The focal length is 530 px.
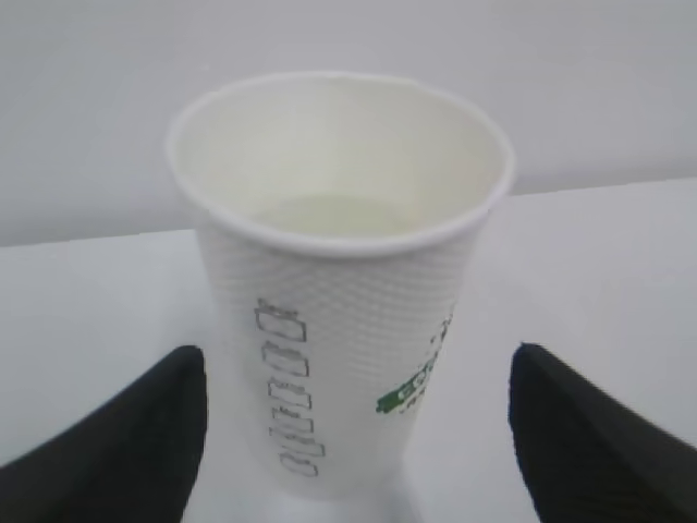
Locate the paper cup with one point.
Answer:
[339, 360]

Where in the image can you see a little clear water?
(343, 213)

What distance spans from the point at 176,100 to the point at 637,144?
29.5 cm

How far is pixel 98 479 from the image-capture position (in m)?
0.073

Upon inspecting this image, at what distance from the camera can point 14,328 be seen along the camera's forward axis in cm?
21.5

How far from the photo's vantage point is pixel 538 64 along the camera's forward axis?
1.008 ft

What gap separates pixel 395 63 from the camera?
0.283 metres

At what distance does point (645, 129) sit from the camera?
0.356m

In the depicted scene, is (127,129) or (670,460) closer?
(670,460)

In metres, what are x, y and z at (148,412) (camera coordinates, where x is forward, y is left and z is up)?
(0.090, 0.033, -0.028)

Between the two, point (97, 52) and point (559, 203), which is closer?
point (97, 52)

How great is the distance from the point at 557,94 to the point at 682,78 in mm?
89

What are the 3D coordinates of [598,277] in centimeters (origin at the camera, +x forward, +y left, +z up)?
(26.8, -12.4, -1.7)

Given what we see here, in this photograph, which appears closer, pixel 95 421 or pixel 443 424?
pixel 95 421

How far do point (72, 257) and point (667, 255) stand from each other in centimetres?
30.0

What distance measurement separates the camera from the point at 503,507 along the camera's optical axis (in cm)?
16.9

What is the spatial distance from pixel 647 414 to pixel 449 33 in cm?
20.0

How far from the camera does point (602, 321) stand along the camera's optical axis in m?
0.242

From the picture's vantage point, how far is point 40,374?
0.649 feet
